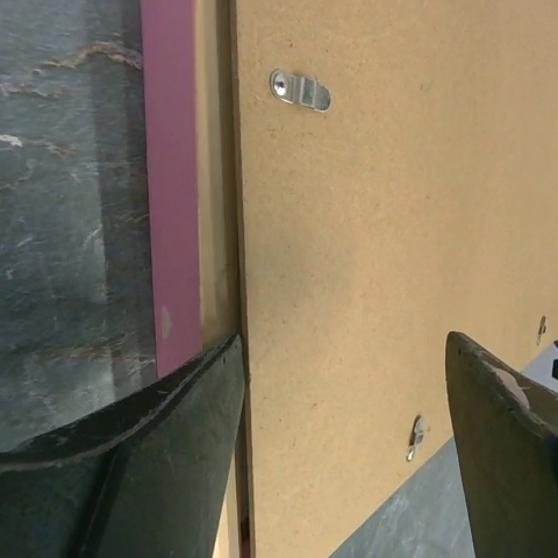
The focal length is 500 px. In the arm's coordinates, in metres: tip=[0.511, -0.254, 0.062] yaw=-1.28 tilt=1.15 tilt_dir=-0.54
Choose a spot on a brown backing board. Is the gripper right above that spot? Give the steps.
Brown backing board: pixel (421, 191)
Where the gripper would land: (282, 331)
Gap right in the image: about 0.083 m
Gap up in the image: about 0.041 m
Image right, in the arm's axes = (cos(yaw), sin(yaw)) = (cos(-1.28), sin(-1.28)) = (0.287, -0.958)
Image up, in the arm's axes = (-sin(yaw), cos(yaw)) = (0.958, 0.287)
Move = gap right * image right + gap up * image up = 0.083 * (0.287, -0.958) + 0.041 * (0.958, 0.287) = (0.063, -0.068) m
Target = tip + move = (0.511, -0.254) + (0.063, -0.068) = (0.574, -0.322) m
Length of the move = sqrt(0.063^2 + (-0.068)^2) = 0.093 m
Lined up (within 0.02 m)? 0.093 >= 0.02, so no
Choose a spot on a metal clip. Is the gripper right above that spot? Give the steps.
Metal clip: pixel (298, 90)
Where the gripper would land: (282, 331)
Gap right in the image: about 0.005 m
Gap up in the image: about 0.074 m
Image right, in the arm's axes = (cos(yaw), sin(yaw)) = (cos(-1.28), sin(-1.28)) = (0.287, -0.958)
Image up, in the arm's axes = (-sin(yaw), cos(yaw)) = (0.958, 0.287)
Move = gap right * image right + gap up * image up = 0.005 * (0.287, -0.958) + 0.074 * (0.958, 0.287) = (0.072, 0.016) m
Target = tip + move = (0.511, -0.254) + (0.072, 0.016) = (0.583, -0.238) m
Length of the move = sqrt(0.072^2 + 0.016^2) = 0.074 m
Lined up (within 0.02 m)? 0.074 >= 0.02, so no
